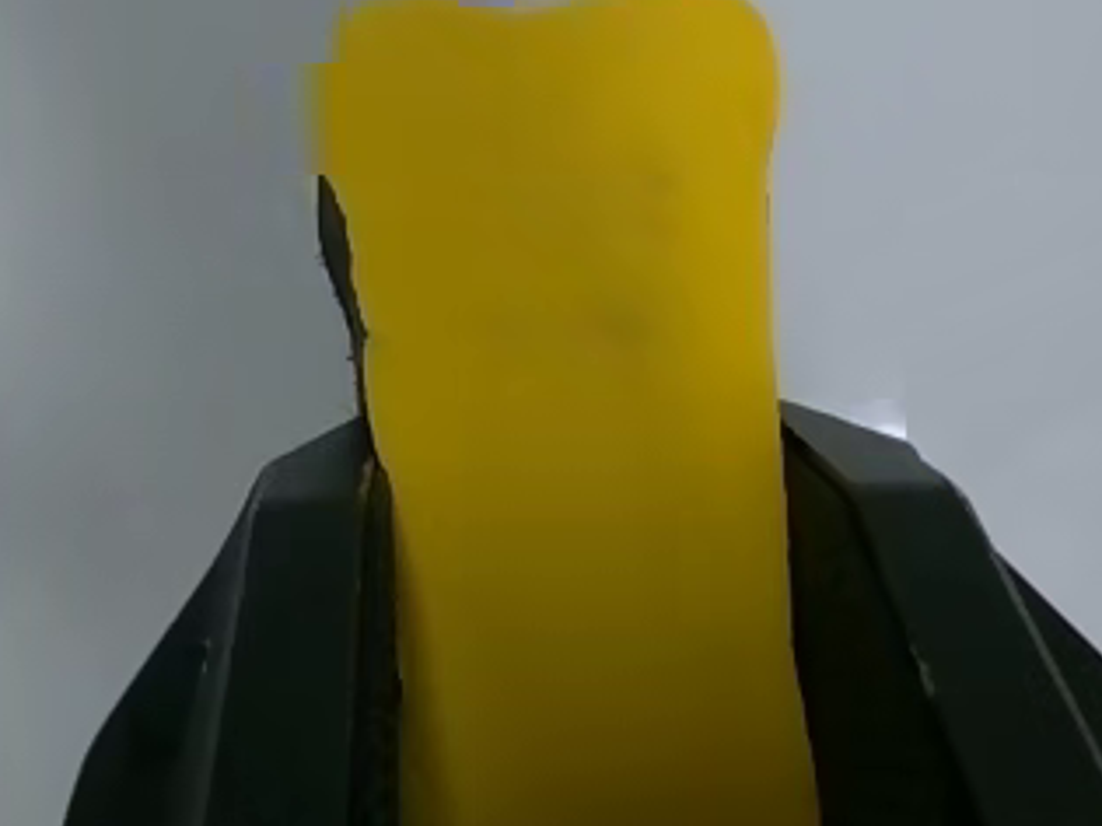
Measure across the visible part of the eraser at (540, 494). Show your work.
Physical size ~ 2.3 cm
Opposite edges: (392, 505), (783, 477)
Size in the image = sqrt((783 - 392)**2 + (505 - 477)**2) = 392 px
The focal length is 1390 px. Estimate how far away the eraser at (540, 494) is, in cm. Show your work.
Depth = focal length * physical size / size in the image = 1390 * 2.3 / 392 = 8.2 cm
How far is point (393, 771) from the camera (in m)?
0.07
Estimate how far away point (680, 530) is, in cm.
8.0
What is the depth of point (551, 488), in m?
0.08
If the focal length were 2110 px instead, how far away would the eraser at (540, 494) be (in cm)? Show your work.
Depth = focal length * physical size / size in the image = 2110 * 2.3 / 392 = 12.4 cm
